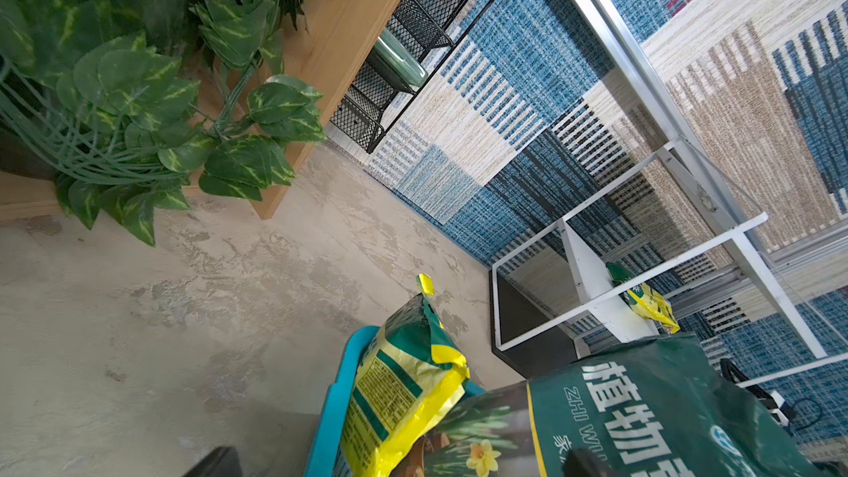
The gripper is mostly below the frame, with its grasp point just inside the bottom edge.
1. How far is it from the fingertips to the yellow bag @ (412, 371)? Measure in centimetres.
Approximately 12.5cm
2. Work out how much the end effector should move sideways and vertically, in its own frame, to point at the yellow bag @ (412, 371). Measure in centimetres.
0.4cm to the right, 6.5cm down
